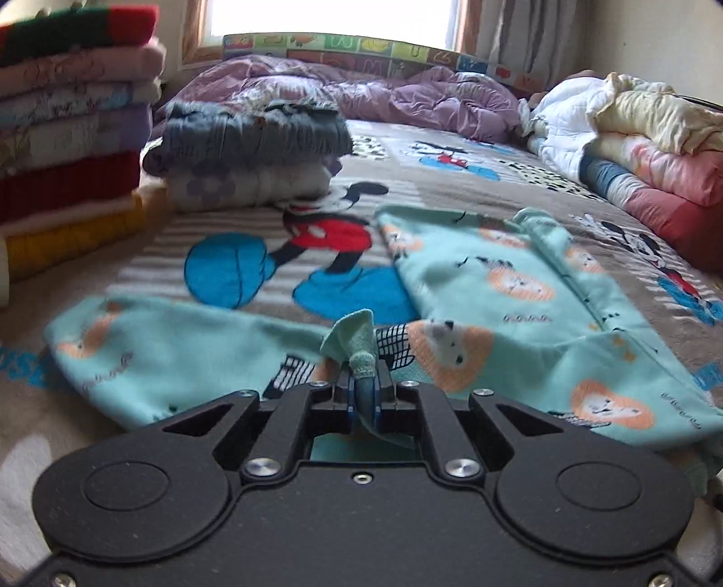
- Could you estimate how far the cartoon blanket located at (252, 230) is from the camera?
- Seen from the camera, the cartoon blanket located at (252, 230) lies at a depth of 13.0 inches.
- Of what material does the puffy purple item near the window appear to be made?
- Soft, padded fabric
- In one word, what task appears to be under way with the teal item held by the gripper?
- Folding
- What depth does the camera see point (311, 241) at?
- From the lens, point (311, 241) is about 12.6 inches away.
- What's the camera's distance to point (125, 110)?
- The photo places point (125, 110) at a depth of 8.4 inches.
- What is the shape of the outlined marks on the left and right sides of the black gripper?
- The outlined marks are round.
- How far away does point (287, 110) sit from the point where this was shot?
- Seen from the camera, point (287, 110) lies at a depth of 14.4 inches.
